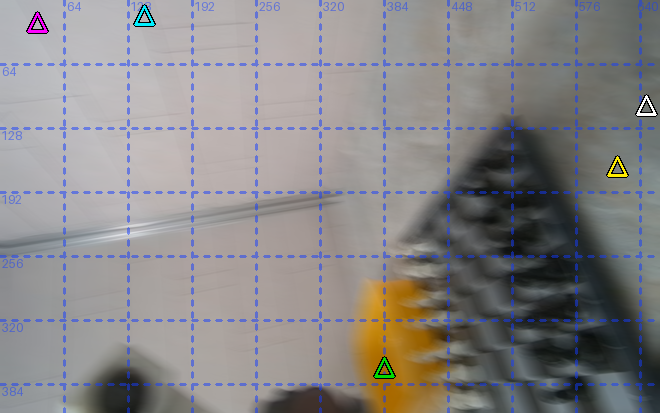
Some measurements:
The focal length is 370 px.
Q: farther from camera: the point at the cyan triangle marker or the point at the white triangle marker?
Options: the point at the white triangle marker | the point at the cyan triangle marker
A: the point at the cyan triangle marker
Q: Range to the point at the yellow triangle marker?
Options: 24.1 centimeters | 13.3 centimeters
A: 24.1 centimeters
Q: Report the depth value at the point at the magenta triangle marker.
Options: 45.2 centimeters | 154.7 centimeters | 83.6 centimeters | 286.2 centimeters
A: 45.2 centimeters
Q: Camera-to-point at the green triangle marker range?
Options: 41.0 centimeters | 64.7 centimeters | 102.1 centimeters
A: 64.7 centimeters
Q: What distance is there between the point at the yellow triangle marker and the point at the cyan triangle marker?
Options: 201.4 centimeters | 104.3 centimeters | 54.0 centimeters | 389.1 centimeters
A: 54.0 centimeters
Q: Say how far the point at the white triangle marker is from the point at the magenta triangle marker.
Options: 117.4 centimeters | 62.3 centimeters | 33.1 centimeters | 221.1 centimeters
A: 62.3 centimeters
